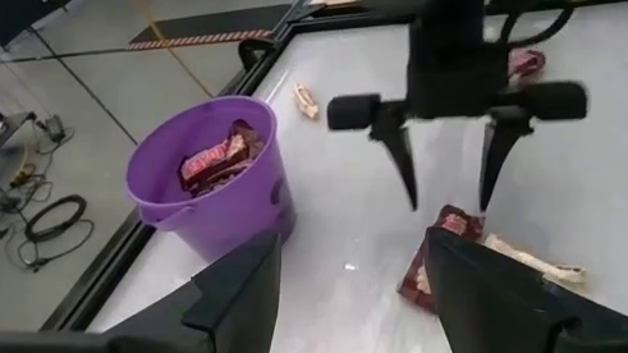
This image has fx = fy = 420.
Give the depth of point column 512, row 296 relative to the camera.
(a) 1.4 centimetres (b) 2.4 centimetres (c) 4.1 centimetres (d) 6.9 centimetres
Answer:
d
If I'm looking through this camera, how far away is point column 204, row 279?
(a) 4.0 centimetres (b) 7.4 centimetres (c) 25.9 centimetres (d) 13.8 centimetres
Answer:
b
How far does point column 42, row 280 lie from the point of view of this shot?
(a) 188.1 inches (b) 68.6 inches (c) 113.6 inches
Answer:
b
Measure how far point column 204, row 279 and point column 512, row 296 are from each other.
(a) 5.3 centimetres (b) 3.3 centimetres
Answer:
a
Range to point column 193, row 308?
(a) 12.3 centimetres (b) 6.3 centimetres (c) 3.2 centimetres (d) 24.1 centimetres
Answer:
b
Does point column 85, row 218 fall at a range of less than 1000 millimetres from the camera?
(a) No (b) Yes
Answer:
a
